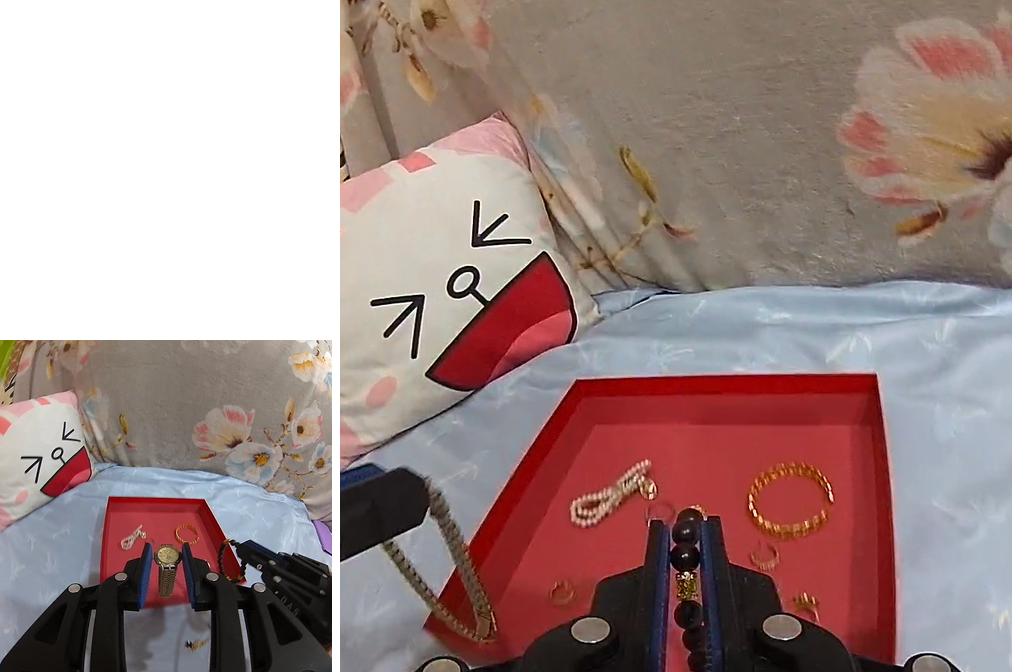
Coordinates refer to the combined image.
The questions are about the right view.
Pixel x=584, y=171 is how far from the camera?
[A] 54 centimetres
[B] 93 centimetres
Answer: [A]
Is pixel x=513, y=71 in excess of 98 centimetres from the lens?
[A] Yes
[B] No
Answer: [B]
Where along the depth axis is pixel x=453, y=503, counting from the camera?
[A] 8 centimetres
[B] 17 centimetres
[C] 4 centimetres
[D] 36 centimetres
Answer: [D]
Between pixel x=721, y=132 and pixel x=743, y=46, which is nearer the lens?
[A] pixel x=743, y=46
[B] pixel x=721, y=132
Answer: [A]
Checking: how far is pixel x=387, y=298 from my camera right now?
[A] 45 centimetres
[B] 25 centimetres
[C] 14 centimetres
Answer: [A]
